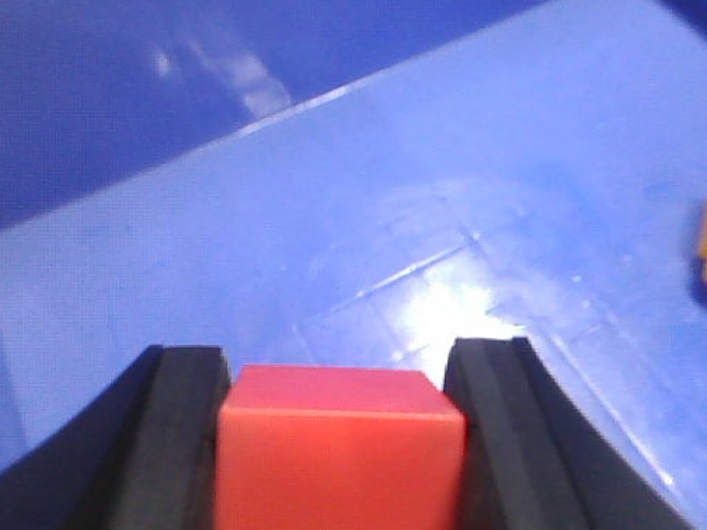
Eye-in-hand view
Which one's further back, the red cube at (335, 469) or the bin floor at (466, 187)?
bin floor

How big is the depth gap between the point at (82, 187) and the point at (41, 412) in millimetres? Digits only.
46

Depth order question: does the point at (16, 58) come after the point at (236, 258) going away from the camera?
no

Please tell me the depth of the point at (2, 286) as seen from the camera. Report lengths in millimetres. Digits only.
331

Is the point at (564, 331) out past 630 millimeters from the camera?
no

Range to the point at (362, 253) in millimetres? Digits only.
338

